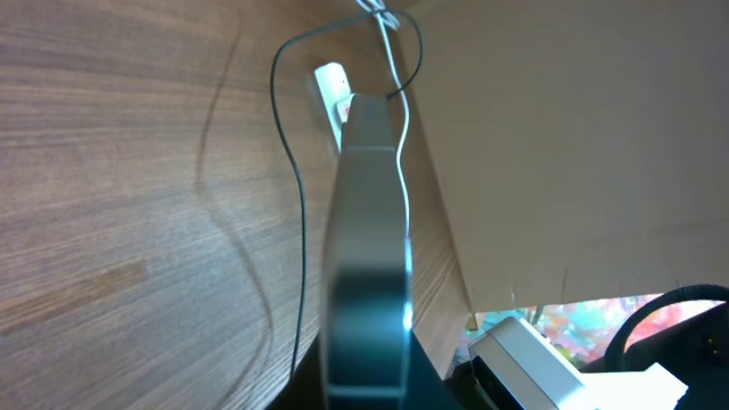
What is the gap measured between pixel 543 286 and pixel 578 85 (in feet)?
1.49

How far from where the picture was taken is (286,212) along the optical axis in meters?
0.42

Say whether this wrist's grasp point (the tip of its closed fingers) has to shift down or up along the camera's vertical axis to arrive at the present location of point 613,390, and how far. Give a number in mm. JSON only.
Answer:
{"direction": "down", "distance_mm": 32}

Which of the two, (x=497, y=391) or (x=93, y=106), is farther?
(x=93, y=106)

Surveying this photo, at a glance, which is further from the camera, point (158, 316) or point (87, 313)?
point (158, 316)

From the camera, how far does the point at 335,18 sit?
62.5 cm

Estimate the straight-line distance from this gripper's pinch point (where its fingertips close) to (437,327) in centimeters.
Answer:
68.8

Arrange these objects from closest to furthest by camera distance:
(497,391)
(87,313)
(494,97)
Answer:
1. (497,391)
2. (87,313)
3. (494,97)

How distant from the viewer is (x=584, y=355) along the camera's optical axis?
2179 mm

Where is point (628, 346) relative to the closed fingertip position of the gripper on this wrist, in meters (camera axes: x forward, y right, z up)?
(0.102, 0.143, -0.043)

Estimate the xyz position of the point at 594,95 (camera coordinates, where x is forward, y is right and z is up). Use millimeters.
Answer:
(749, 467, 226)

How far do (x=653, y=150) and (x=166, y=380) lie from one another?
88.1 cm

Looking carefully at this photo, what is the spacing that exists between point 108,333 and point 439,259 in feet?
2.18

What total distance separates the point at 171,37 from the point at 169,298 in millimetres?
234

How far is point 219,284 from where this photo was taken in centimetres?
32.5

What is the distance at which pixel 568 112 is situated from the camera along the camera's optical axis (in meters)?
0.77

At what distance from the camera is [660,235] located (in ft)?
2.45

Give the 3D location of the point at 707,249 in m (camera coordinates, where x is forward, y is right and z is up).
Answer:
(0.718, 0.673, -0.087)

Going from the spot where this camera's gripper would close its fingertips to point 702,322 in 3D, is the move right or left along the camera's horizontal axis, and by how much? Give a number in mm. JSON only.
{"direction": "right", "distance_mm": 152}

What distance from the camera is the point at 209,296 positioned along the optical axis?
313 millimetres

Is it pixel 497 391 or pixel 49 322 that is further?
pixel 49 322

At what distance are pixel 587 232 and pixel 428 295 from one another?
387mm

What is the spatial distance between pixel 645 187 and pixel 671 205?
0.06m

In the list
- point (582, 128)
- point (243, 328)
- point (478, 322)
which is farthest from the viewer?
point (478, 322)

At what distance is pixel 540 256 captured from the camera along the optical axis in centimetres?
85.6

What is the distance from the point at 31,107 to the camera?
0.23 meters

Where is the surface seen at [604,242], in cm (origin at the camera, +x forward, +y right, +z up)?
(79.3, 51.7, -7.9)
